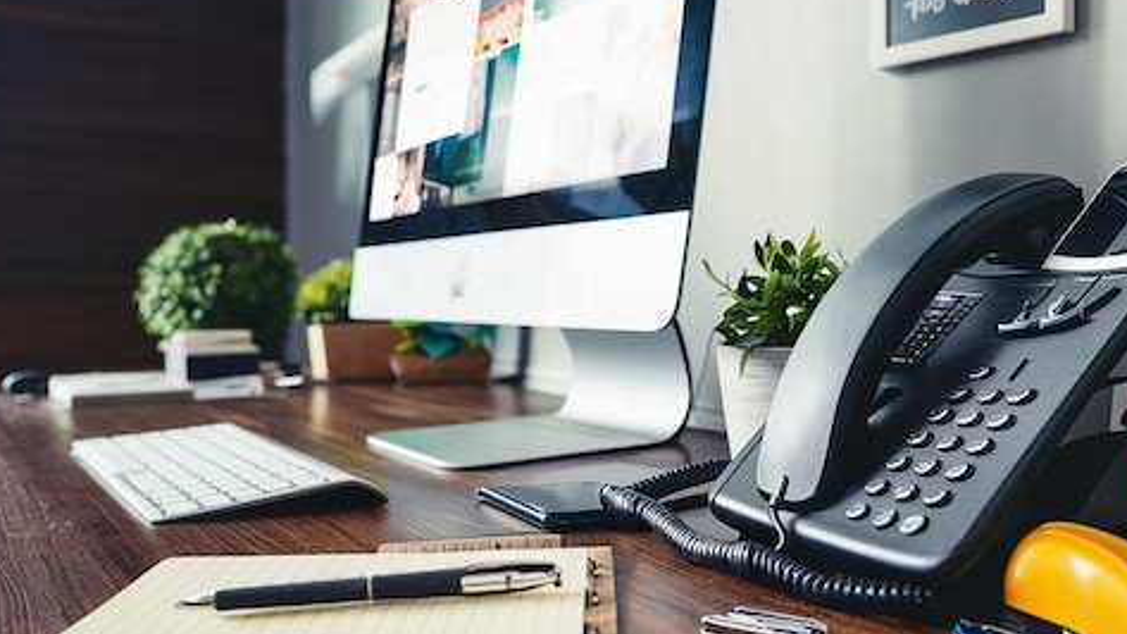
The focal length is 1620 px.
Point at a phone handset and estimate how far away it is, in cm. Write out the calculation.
Location: (887, 318)
Opposite edges: (756, 482), (1018, 175)
Apparent size = sqrt((1018 - 756)^2 + (482 - 175)^2) = 404 px
True size ≈ 16.0 cm
Distance from the camera = focal length * true size / apparent size = 1620 * 16.0 / 404 = 64.2 cm
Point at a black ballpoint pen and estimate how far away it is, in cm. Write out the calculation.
Location: (389, 587)
Opposite edges: (179, 601), (561, 573)
Apparent size = sqrt((561 - 179)^2 + (601 - 573)^2) = 383 px
True size ≈ 13.8 cm
Distance from the camera = focal length * true size / apparent size = 1620 * 13.8 / 383 = 58.4 cm
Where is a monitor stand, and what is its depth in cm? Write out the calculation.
Location: (587, 415)
Opposite edges: (375, 449), (687, 370)
Apparent size = sqrt((687 - 375)^2 + (449 - 370)^2) = 322 px
True size ≈ 20.7 cm
Distance from the camera = focal length * true size / apparent size = 1620 * 20.7 / 322 = 104.1 cm
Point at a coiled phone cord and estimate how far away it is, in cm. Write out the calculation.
Location: (754, 551)
Opposite edges: (604, 487), (918, 613)
Apparent size = sqrt((918 - 604)^2 + (613 - 487)^2) = 338 px
True size ≈ 13.0 cm
Distance from the camera = focal length * true size / apparent size = 1620 * 13.0 / 338 = 62.3 cm
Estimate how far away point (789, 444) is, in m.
0.630
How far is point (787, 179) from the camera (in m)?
1.117
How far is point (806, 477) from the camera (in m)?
0.616
